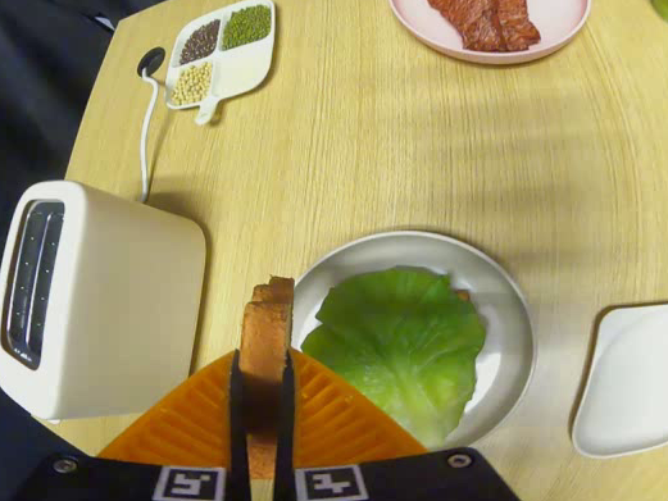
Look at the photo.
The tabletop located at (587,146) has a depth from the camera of 285 mm.
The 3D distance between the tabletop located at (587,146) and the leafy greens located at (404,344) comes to 224 mm.
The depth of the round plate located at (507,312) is 279 mm.
